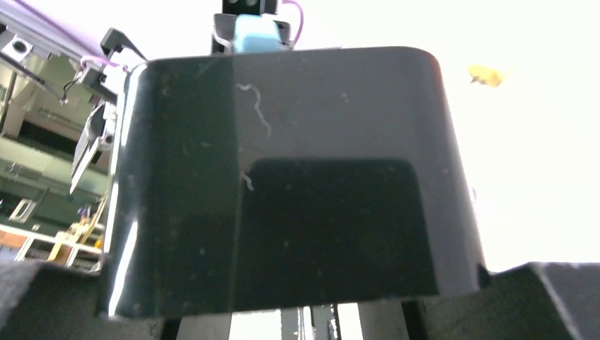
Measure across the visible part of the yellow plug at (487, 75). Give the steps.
True size ≈ 4.3 cm
Opposite edges: (468, 72), (503, 79)
Size in pixels = √((503 − 468)² + (79 − 72)²) = 36 px
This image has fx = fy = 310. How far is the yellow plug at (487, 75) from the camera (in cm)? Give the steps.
Depth = focal length × true size ÷ size in pixels = 310 × 4.3 ÷ 36 = 37.0 cm
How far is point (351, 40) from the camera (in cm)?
72.9
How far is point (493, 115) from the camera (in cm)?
37.6
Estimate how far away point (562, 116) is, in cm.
31.7
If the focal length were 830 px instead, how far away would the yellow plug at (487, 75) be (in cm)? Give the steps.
Depth = focal length × true size ÷ size in pixels = 830 × 4.3 ÷ 36 = 99.1 cm
